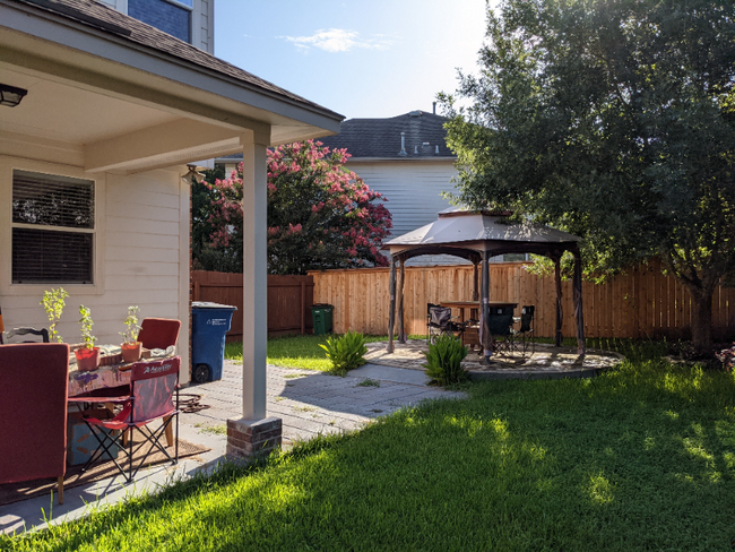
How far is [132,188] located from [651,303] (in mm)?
11006

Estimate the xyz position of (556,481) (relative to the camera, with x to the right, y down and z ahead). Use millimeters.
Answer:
(1413, 1531, 4086)

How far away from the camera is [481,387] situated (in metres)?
7.55

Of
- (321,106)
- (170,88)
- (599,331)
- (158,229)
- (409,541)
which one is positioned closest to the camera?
(409,541)

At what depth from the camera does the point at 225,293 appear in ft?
45.2

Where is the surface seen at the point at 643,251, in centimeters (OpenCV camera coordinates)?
(423, -37, 838)

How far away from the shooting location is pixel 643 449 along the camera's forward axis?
4.89 m

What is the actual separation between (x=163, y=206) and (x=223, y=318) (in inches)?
73.3

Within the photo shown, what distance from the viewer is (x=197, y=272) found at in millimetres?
12953

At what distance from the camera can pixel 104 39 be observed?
11.0 feet

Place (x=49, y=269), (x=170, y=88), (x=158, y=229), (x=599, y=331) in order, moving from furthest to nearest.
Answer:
(x=599, y=331) > (x=158, y=229) > (x=49, y=269) > (x=170, y=88)

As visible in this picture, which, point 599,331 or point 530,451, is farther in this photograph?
point 599,331

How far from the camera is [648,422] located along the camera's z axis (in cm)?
578

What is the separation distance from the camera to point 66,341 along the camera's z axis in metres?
6.36

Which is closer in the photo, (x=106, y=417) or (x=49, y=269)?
(x=106, y=417)

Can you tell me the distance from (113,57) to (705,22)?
8309 mm

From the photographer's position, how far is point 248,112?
15.0 ft

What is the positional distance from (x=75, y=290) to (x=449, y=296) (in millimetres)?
9796

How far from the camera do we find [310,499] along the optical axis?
3.68 m

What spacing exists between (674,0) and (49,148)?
8.77 m

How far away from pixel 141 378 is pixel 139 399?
16 cm

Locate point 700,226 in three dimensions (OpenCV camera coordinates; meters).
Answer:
(4.83, -0.71, 7.95)

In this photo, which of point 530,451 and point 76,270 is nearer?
point 530,451
